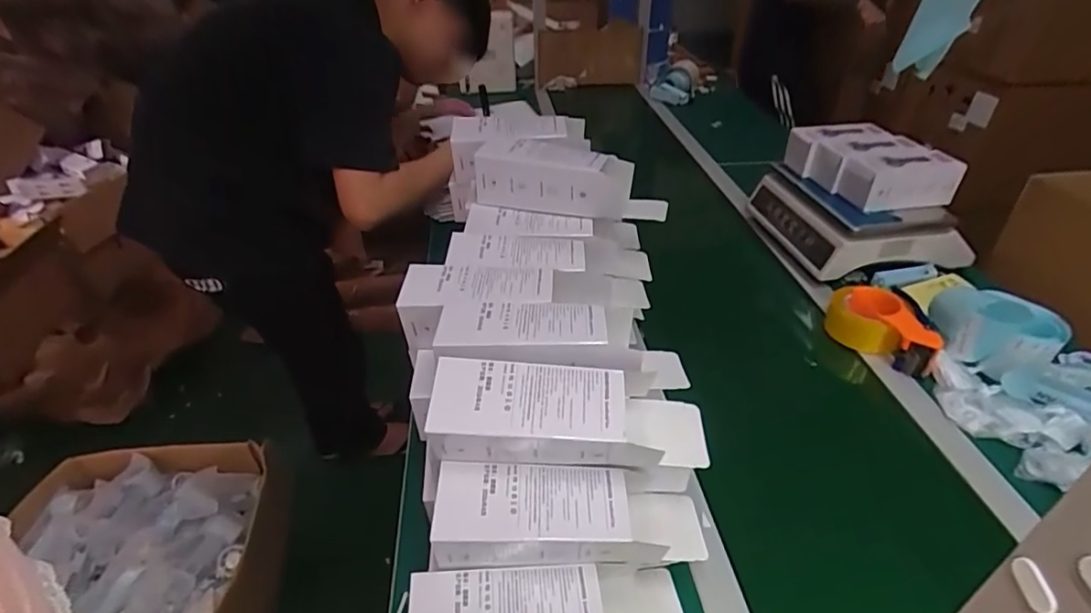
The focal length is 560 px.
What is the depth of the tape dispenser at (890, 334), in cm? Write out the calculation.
Opposite edges: (830, 300), (940, 350)
Physical size ≈ 17.8 cm
Size in pixels = √((940 − 830)² + (350 − 300)²) = 121 px
Depth = focal length × physical size / size in pixels = 560 × 17.8 / 121 = 82.4 cm
